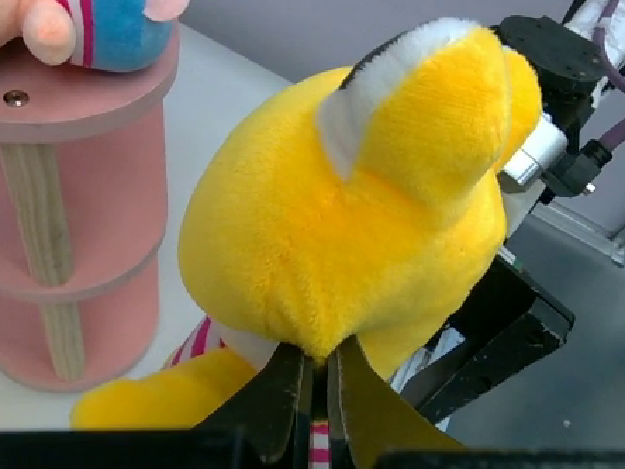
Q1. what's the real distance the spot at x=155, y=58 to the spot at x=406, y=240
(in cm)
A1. 25.4

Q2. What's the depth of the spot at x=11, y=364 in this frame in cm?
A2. 53.4

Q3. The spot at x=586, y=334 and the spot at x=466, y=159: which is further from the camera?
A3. spot at x=586, y=334

